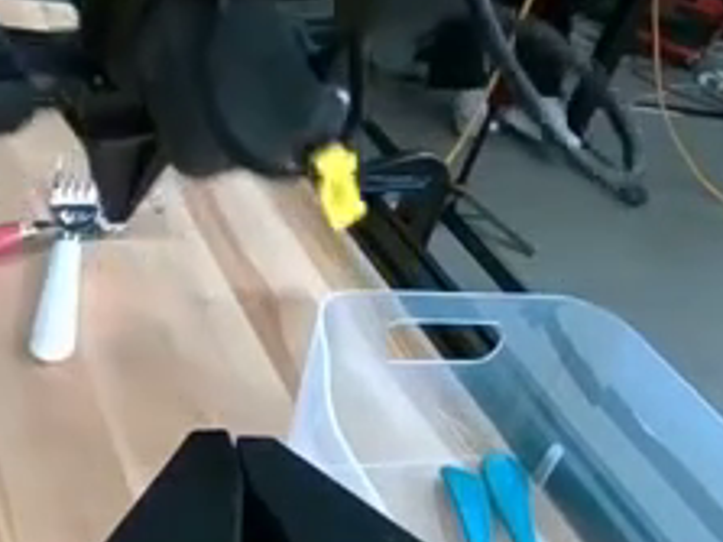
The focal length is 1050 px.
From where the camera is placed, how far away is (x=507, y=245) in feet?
9.342

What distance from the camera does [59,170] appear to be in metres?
0.564

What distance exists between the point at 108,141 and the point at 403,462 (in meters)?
0.181

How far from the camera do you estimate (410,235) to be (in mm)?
596

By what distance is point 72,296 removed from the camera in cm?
46.6

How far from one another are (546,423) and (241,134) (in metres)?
0.193

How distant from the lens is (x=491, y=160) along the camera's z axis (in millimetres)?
3326

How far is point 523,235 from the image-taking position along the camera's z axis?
2.944m

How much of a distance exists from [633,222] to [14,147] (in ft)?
9.373

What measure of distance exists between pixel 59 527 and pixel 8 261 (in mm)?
168

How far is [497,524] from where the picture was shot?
427 mm

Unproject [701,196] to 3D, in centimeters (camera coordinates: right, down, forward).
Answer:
(104.9, -23.5, 362.8)

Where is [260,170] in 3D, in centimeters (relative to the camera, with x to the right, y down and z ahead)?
(-3.5, -3.4, 36.0)

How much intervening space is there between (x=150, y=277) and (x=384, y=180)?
0.178 meters

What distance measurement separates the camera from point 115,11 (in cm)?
35.9

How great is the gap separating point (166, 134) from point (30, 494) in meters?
0.137

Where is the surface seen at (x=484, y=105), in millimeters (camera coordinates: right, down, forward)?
(341, -486, 3236)

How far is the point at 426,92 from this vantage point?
3517 millimetres
